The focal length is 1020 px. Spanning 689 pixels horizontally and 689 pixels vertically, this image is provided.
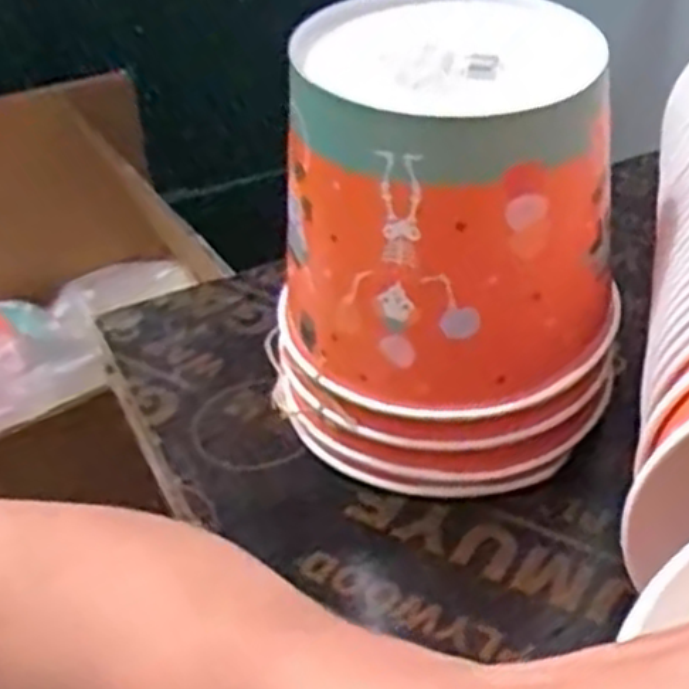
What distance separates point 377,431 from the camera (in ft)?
1.52

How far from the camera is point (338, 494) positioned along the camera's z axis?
488mm

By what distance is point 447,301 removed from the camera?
0.41m

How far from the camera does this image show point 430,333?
0.42 m

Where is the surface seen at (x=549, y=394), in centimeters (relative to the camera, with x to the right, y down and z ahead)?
(9.3, 2.3, 45.4)

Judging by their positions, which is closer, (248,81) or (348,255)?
(348,255)

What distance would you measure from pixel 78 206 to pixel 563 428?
0.95 meters

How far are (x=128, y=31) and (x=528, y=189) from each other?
76.7cm

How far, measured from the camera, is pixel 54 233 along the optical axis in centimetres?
132.8

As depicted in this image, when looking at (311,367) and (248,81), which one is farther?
(248,81)

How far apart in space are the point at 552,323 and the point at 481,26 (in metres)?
0.14

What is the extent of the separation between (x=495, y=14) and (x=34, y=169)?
0.89 meters

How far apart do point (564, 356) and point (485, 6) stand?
162 millimetres

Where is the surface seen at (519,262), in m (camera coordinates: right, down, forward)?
(0.071, -0.033, 0.407)

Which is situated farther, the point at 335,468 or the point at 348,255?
the point at 335,468

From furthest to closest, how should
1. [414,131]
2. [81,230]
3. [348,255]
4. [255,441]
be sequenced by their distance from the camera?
[81,230], [255,441], [348,255], [414,131]

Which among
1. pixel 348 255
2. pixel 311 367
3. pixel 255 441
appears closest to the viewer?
pixel 348 255

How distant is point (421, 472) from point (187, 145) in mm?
920

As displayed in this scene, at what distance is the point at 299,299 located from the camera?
473 mm

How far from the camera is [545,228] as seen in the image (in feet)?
1.33

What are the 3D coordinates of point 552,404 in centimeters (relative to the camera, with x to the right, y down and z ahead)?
(9.6, 2.7, 45.9)

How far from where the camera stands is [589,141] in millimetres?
400

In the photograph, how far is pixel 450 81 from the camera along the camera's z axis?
427mm
